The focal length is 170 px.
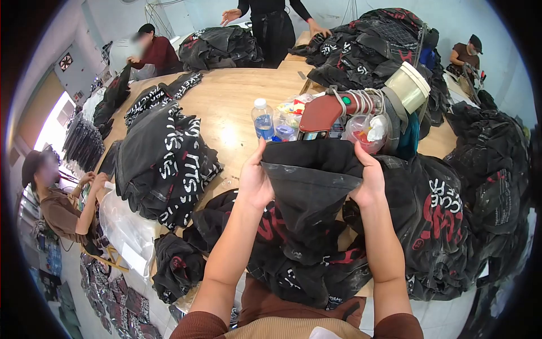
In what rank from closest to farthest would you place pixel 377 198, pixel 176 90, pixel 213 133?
1. pixel 377 198
2. pixel 213 133
3. pixel 176 90

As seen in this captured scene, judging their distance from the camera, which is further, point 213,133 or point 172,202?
point 213,133

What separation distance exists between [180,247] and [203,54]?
1.140 meters

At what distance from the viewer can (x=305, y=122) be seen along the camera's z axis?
0.264 m

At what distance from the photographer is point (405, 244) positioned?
32.0cm

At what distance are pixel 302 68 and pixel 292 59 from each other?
0.208 metres

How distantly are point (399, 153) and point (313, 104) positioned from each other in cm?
39.9

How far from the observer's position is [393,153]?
18.57 inches

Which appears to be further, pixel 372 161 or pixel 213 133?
pixel 213 133

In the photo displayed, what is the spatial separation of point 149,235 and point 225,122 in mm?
561

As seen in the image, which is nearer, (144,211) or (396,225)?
(396,225)

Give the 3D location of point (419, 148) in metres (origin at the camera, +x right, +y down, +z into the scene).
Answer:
(0.622, -0.086, 0.564)

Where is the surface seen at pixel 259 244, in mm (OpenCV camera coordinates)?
(-47, 206, 443)

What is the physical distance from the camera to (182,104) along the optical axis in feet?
2.855

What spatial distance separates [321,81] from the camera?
2.429ft

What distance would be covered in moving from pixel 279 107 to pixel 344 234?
46.7 centimetres

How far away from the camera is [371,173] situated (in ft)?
0.886

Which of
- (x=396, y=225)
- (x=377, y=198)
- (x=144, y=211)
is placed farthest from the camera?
(x=144, y=211)

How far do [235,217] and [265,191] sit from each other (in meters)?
0.074

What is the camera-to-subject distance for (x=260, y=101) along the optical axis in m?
0.438

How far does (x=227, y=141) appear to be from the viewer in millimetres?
668

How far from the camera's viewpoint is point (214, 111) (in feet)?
2.551

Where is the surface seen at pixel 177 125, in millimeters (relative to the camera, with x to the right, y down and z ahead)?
(-314, -137, 476)
